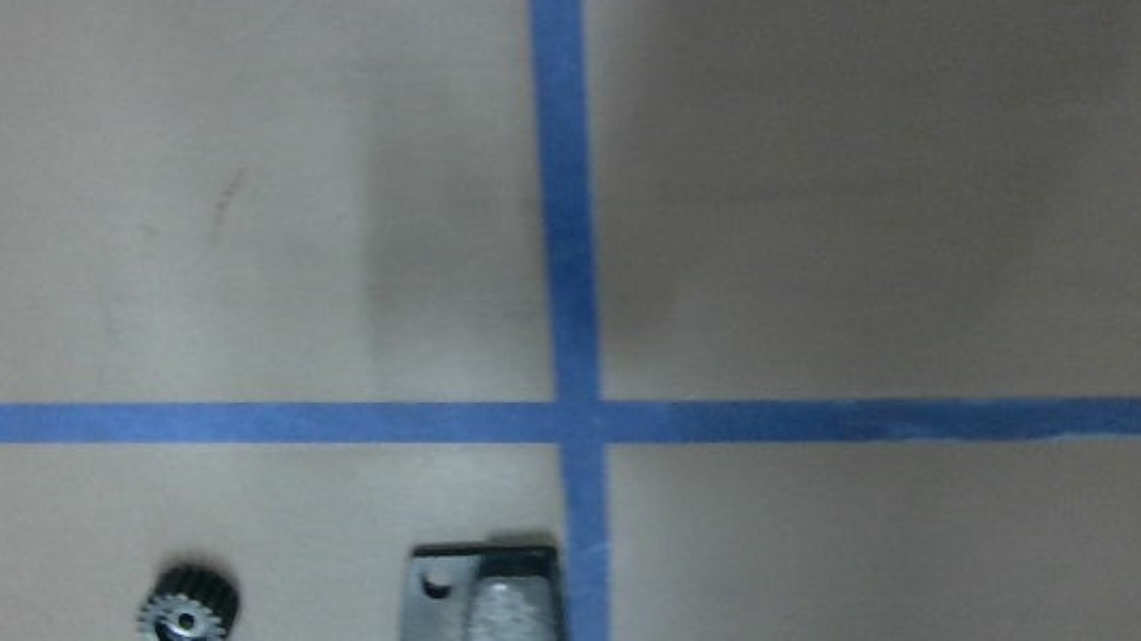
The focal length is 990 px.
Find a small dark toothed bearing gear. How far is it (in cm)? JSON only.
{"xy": [186, 616], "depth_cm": 23.7}
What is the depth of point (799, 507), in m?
0.218
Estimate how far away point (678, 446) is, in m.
0.215
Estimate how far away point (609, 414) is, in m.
0.214
